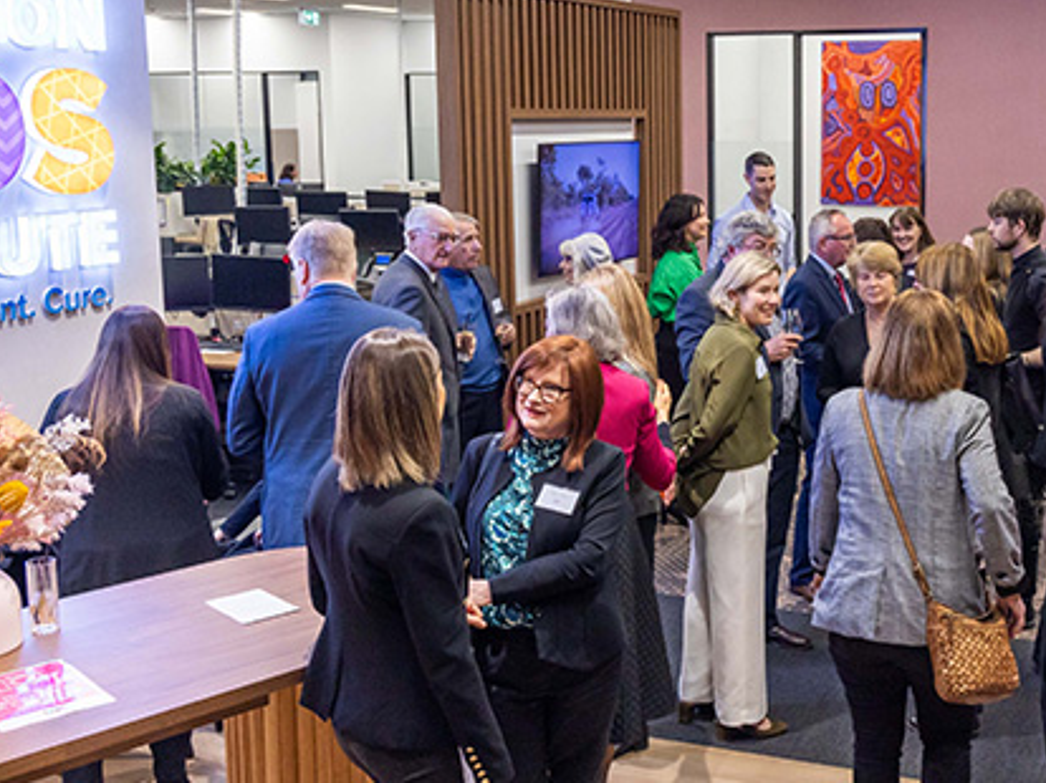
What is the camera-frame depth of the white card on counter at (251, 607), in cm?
320.1
